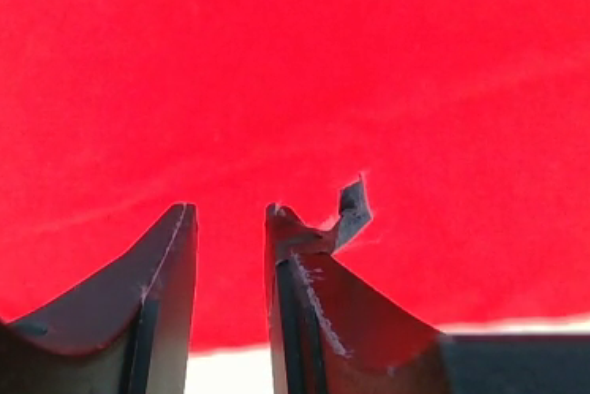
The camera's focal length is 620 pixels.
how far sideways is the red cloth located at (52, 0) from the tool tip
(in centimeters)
That's 8.9 centimeters to the left.
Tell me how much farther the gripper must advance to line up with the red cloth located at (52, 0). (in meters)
0.161 meters forward.
